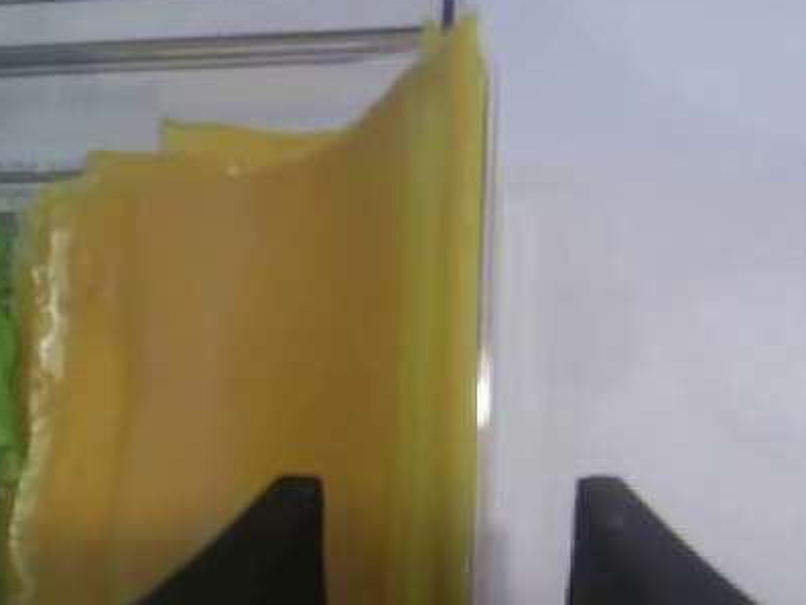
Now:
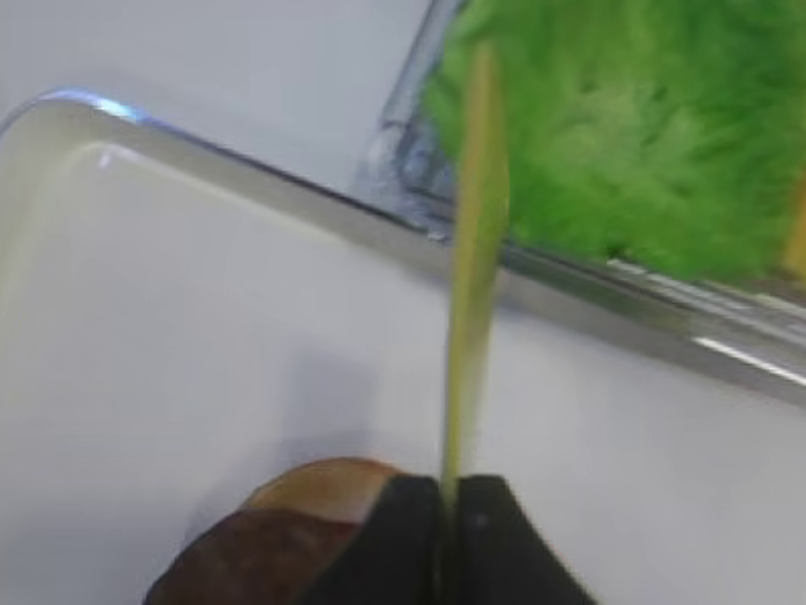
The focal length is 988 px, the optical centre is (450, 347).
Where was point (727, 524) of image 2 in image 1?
out of view
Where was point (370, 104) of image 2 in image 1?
out of view
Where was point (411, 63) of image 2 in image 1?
out of view
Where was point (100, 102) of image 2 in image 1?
out of view
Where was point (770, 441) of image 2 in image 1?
out of view
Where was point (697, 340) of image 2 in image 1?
out of view
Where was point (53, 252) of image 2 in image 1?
out of view
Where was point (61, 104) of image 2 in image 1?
out of view
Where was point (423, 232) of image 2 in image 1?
out of view
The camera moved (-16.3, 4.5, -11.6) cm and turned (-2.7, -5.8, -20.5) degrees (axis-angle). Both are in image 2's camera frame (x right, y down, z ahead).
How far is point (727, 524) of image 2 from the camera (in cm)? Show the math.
Match in image 1: out of view, so can't triangulate
Depth by eye ≈ 30.6 cm
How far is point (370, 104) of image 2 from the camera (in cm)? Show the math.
Match in image 1: out of view, so can't triangulate
Depth by eye ≈ 36.2 cm
